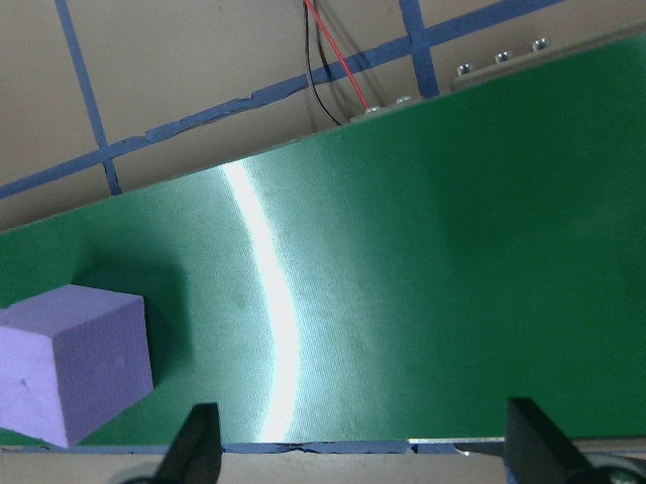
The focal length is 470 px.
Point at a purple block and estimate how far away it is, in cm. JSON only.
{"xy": [70, 362], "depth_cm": 23.3}
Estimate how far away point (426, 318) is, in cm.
20.8
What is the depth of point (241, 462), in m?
0.361
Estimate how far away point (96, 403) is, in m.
0.248
